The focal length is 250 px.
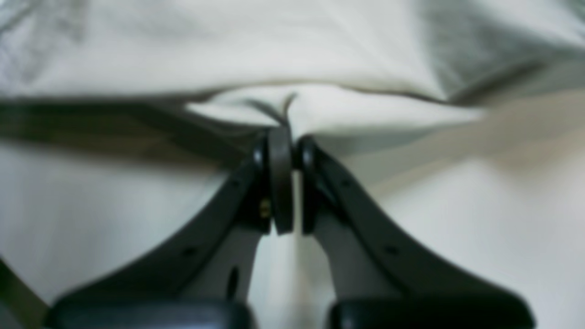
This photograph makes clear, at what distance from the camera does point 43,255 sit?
0.146 m

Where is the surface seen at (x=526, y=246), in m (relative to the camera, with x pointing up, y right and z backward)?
(-0.041, 0.117, -0.124)

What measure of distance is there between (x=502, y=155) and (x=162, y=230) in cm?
18.1

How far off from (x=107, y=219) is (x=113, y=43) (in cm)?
9.5

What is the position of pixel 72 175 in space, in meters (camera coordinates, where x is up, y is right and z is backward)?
(-0.006, -0.127, -0.143)

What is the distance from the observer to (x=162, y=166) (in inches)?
5.16

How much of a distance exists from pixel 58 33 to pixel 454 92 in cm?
19.7

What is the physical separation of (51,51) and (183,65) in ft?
0.226

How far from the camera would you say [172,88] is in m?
0.120

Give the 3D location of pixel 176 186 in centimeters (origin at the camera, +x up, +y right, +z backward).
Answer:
(-1.1, -6.2, -13.2)

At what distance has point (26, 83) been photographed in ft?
0.404

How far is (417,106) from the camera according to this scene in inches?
4.66

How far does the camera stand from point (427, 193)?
127 millimetres

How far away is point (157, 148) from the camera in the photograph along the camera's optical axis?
130 mm

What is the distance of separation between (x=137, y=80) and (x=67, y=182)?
78 mm

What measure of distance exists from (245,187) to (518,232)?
13.7 centimetres

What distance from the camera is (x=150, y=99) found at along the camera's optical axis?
0.122 meters

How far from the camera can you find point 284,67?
0.122 m
